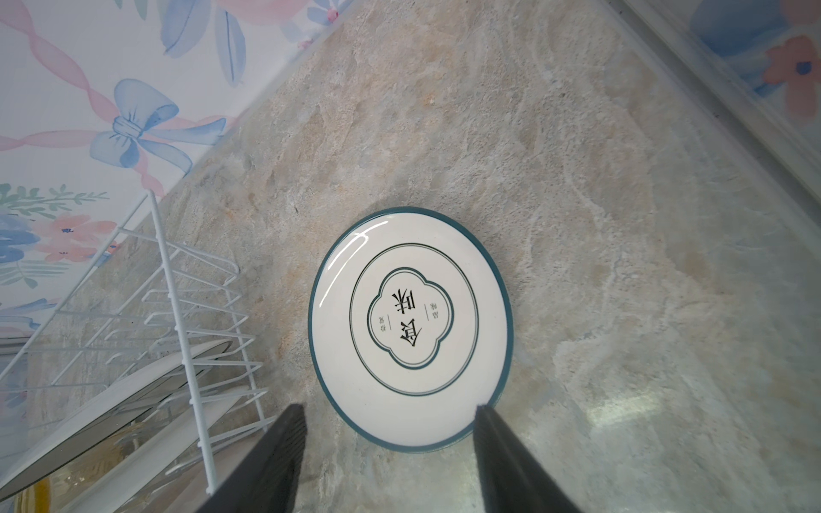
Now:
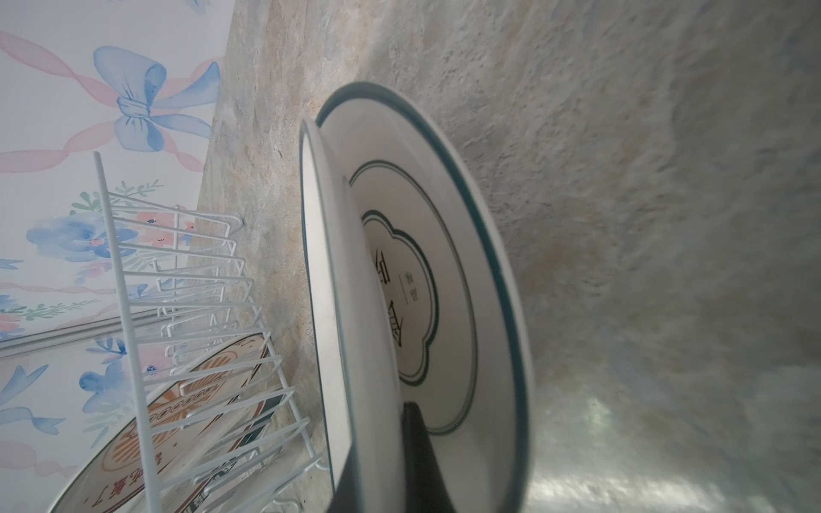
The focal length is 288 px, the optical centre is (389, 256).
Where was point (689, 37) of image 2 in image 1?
[534, 225]
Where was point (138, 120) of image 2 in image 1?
[124, 138]
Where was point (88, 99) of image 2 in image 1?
[86, 109]
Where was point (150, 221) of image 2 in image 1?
[65, 230]
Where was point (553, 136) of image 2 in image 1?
[490, 246]
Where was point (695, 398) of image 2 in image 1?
[537, 357]
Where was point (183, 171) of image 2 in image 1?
[138, 190]
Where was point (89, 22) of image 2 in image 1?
[134, 61]
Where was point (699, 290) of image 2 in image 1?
[537, 313]
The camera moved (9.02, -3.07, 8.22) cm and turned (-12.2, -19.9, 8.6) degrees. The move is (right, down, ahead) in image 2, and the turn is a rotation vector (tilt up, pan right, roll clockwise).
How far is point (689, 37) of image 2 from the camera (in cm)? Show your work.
Same point in image 1: (534, 225)
Lens distortion: small, but non-square pixels can throw off triangulation
Estimated depth ≈ 7.3 cm
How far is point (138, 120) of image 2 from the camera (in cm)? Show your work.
Same point in image 1: (124, 138)
Lens distortion: small
With the camera's turn undone = (124, 138) rotated by (12.2, 19.9, -8.6) degrees = (239, 126)
Disparity in x = 239 − 138 = 101 px
Pixels from centre = 239 − 389 = -150 px
Depth = (focal length × move right − pixels from centre × move ahead) ÷ disparity = (288 × 9.02 − (-150) × 8.22) ÷ 101 = (2597.76 − (-1233)) ÷ 101 = 3830.76 ÷ 101 = 37.9 cm
